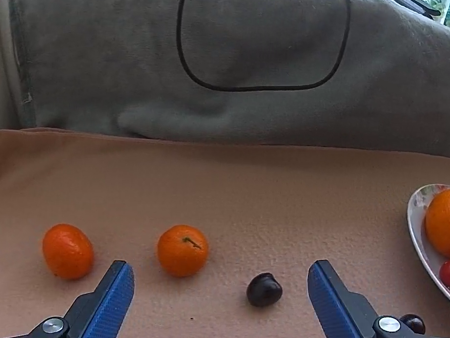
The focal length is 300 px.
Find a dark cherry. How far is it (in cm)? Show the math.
Position in the image: (264, 289)
Opposite edges: (248, 303), (276, 280)
Apparent size = √((276 - 248)² + (303 - 280)²) = 36 px
Actual size ≈ 2.5 cm
Depth = focal length · actual size / apparent size = 300 · 2.5 / 36 = 20.8 cm
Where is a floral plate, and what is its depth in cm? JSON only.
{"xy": [420, 247], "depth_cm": 21.8}
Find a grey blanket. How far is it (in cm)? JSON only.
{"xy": [276, 56], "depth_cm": 25.9}
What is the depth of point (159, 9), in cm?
23.1
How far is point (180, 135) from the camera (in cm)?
30.6
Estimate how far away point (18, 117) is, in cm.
28.4
